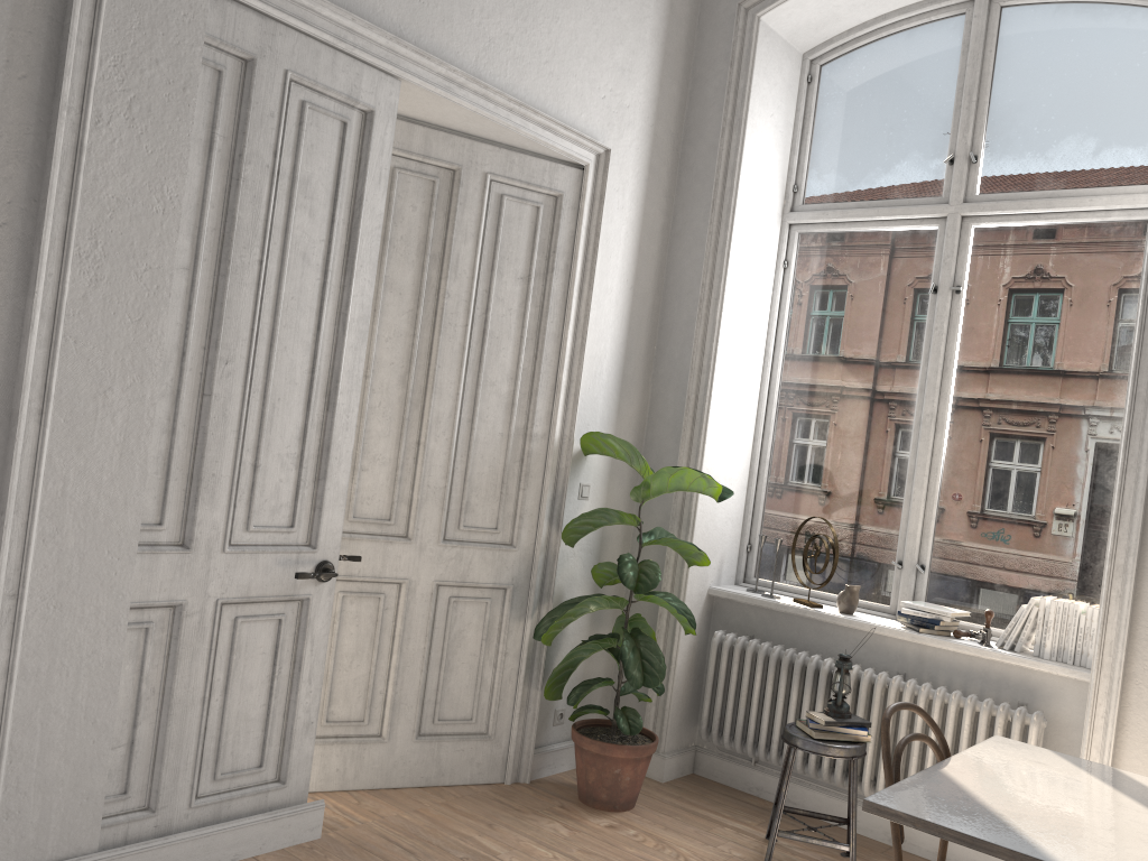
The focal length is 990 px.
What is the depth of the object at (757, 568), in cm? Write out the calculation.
Edges: (760, 535), (754, 592)
Actual size ≈ 29.0 cm
Size in pixels = sqrt((760 - 754)^2 + (592 - 535)^2) = 57 px
Distance from the camera = focal length * actual size / size in pixels = 990 * 29.0 / 57 = 503.7 cm
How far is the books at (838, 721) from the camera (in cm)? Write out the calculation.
Edges: (806, 716), (870, 723)
Actual size ≈ 26.5 cm
Size in pixels = sqrt((870 - 806)^2 + (723 - 716)^2) = 64 px
Distance from the camera = focal length * actual size / size in pixels = 990 * 26.5 / 64 = 409.9 cm
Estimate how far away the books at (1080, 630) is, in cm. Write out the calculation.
Edges: (1083, 601), (1079, 666)
Actual size ≈ 26.2 cm
Size in pixels = sqrt((1083 - 1079)^2 + (666 - 601)^2) = 65 px
Distance from the camera = focal length * actual size / size in pixels = 990 * 26.2 / 65 = 399.0 cm
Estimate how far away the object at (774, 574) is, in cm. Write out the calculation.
Edges: (777, 539), (768, 597)
Actual size ≈ 28.9 cm
Size in pixels = sqrt((777 - 768)^2 + (597 - 539)^2) = 59 px
Distance from the camera = focal length * actual size / size in pixels = 990 * 28.9 / 59 = 484.9 cm
